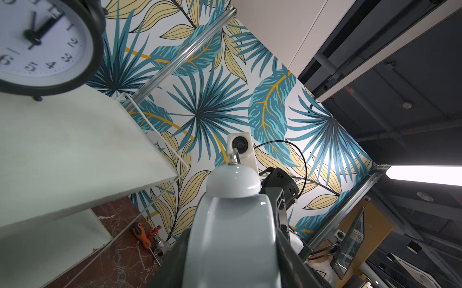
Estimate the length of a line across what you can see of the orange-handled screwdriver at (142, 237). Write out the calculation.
Real size ≈ 10.3 cm
Edges: (133, 223), (149, 247)
Apparent size = √((149 − 133)² + (247 − 223)²) = 29 px
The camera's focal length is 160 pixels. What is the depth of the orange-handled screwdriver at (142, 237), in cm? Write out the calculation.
Depth = focal length × real size / apparent size = 160 × 10.3 / 29 = 56.8 cm
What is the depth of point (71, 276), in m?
0.366
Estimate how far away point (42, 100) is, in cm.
15.6
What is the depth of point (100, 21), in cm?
14.7
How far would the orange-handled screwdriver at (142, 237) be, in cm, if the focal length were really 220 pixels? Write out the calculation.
Depth = focal length × real size / apparent size = 220 × 10.3 / 29 = 78.1 cm
